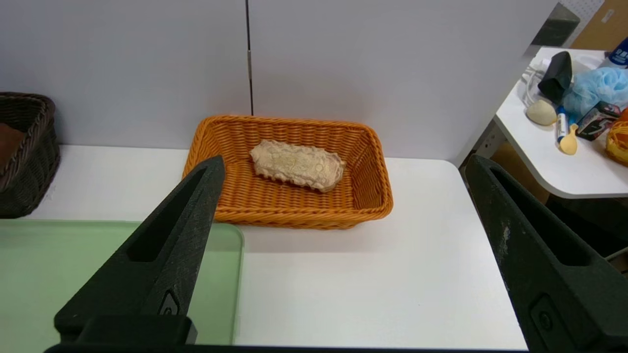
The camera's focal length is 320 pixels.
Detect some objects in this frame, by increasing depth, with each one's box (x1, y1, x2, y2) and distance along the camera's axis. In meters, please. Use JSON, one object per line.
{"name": "green tray", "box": [0, 220, 243, 353], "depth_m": 0.426}
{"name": "dark brown wicker basket", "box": [0, 92, 60, 218], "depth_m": 0.437}
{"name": "beige bread", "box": [250, 140, 345, 192], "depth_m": 0.516}
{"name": "orange wicker basket", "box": [183, 116, 392, 229], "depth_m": 0.523}
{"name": "black small box", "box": [576, 101, 621, 141], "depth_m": 0.704}
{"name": "wooden spoon", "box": [559, 124, 578, 155], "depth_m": 0.707}
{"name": "light blue plastic bag", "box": [563, 68, 628, 121], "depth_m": 0.725}
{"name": "white marker", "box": [556, 105, 569, 143], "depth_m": 0.753}

